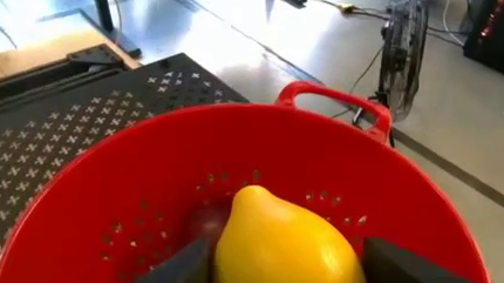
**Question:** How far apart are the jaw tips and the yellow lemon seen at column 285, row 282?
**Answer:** Around 2.0cm, I'd say.

